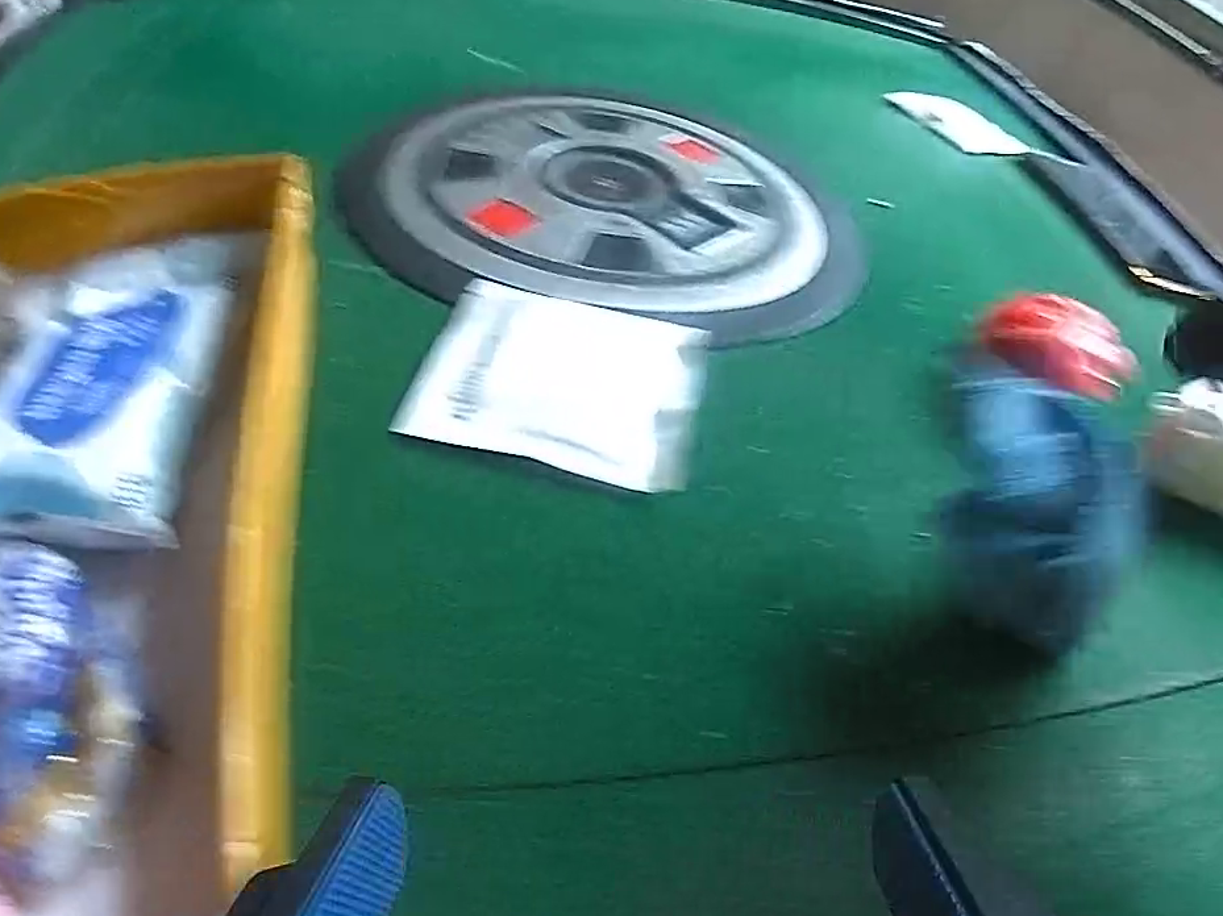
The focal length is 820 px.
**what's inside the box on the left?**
some plastic packets

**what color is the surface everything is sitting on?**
green

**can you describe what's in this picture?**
a blurry view of a green surface with a round grey disc design, a flat white packet, a blue item with a red top, and a yellow-edged box of packets, with two gripper fingers at the bottom.

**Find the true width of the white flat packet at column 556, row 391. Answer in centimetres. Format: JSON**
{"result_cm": 8.2}

